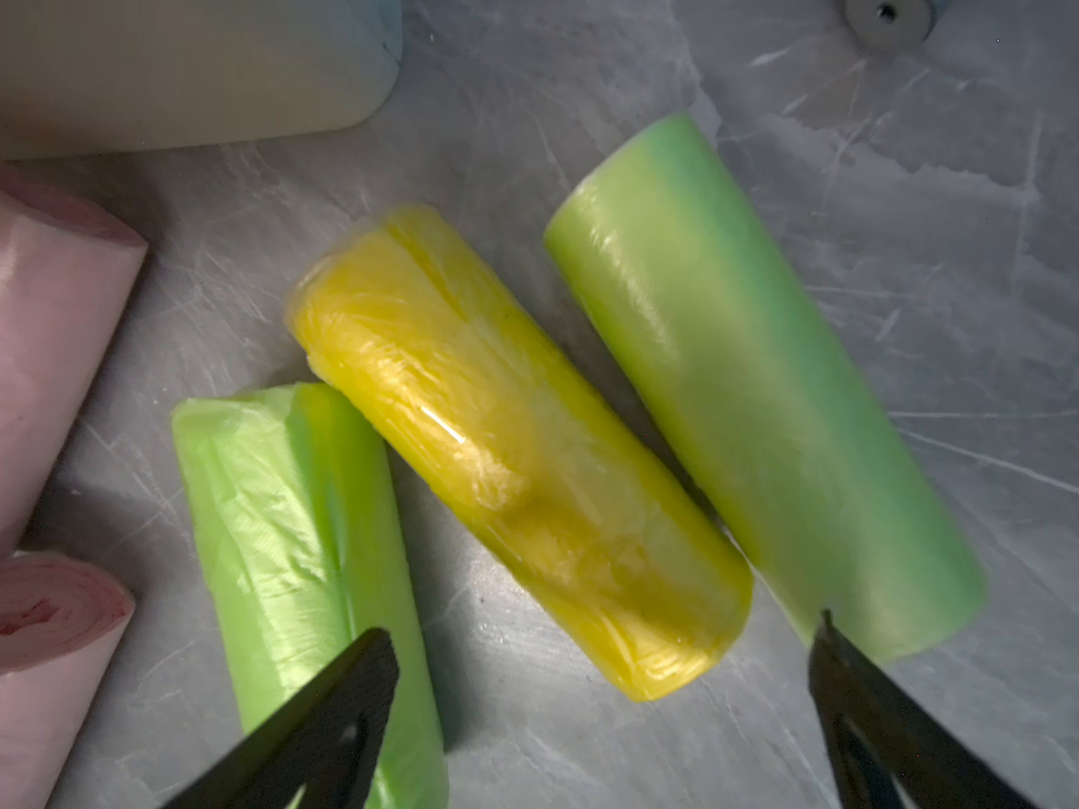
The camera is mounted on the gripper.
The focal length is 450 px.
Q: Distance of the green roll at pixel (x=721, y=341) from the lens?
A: 4.1 inches.
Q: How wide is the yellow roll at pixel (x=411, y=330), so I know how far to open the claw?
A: 1.8 inches.
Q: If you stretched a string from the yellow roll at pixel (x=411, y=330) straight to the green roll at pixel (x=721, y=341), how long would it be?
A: 2.9 inches.
